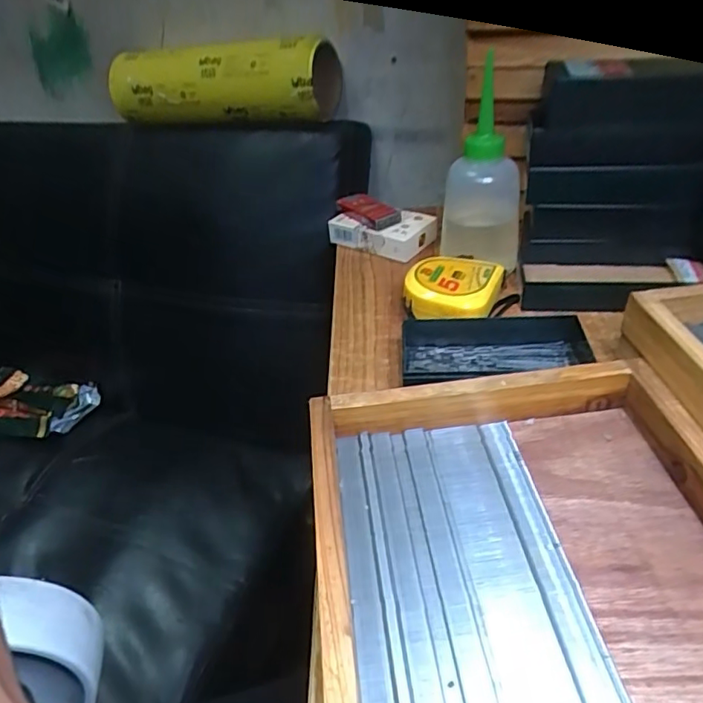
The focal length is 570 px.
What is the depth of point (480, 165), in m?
0.425
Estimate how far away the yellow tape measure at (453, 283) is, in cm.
43.2
